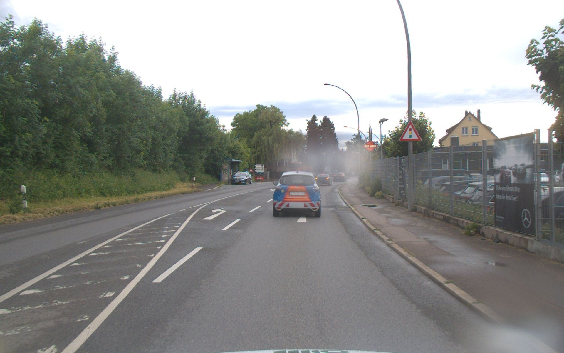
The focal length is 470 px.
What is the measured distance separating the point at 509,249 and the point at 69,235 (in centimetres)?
982

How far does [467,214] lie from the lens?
12484 mm

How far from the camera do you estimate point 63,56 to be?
857 inches

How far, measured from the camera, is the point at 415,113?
31454mm

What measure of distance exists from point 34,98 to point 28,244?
12627 millimetres

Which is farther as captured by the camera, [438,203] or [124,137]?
[124,137]

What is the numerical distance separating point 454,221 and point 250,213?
7598 mm

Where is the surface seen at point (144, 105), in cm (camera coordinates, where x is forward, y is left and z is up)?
(3496, 1044, 478)

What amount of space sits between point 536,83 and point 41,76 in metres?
18.3

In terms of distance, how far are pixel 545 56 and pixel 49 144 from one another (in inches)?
764

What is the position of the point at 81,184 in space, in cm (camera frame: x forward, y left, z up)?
(2232, 964, -49)

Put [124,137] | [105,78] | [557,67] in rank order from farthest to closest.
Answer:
[124,137] > [105,78] > [557,67]

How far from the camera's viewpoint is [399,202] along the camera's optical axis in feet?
70.7

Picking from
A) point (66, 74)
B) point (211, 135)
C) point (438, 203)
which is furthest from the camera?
point (211, 135)

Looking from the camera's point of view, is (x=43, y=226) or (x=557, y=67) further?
(x=43, y=226)

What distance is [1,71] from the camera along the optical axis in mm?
17222

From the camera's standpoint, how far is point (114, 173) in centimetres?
2858

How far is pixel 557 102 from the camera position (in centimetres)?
1138

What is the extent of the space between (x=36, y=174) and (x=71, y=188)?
5.93ft

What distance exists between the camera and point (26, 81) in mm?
17591

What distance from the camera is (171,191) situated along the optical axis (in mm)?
30873

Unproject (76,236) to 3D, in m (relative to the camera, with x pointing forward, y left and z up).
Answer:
(11.22, 4.96, -1.42)

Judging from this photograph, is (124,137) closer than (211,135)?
Yes
